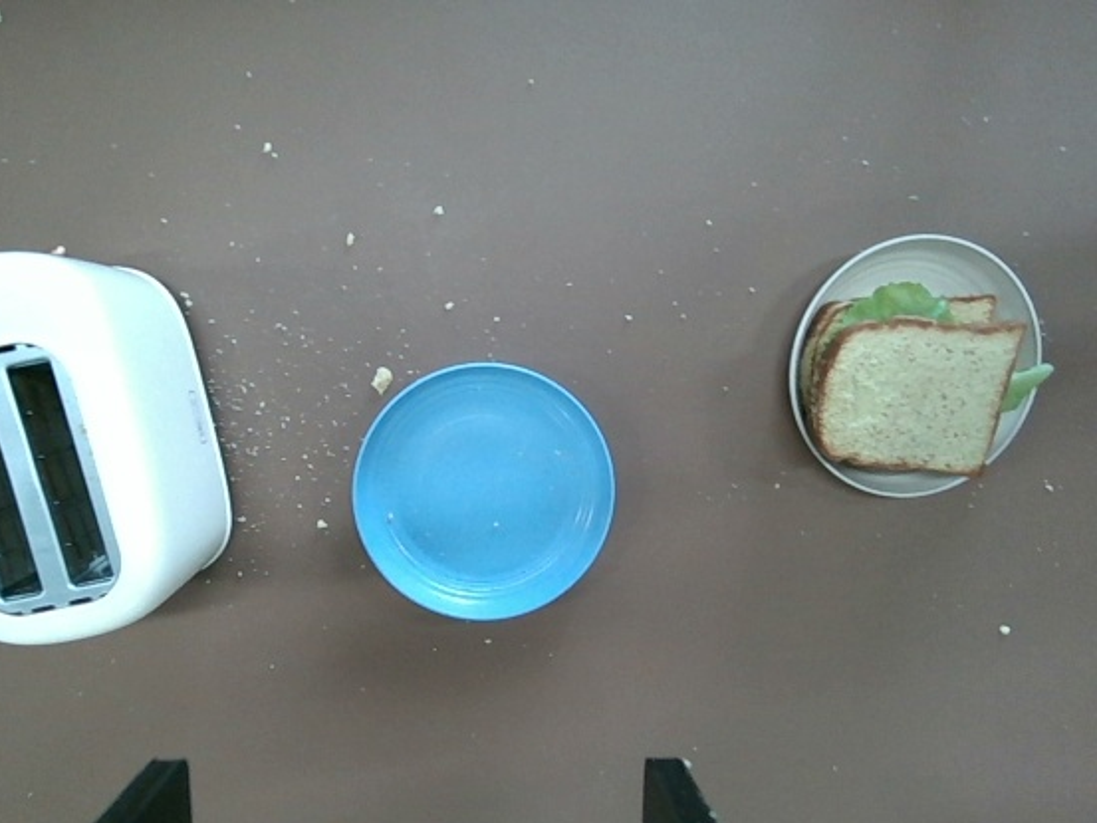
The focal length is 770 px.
**Which horizontal direction in the camera image points from the sandwich toward the white toaster: right or left?**
Left

**If the white toaster is going to bump into the sandwich by moving sideways, it has to move which way in the picture, left or right?**
Right

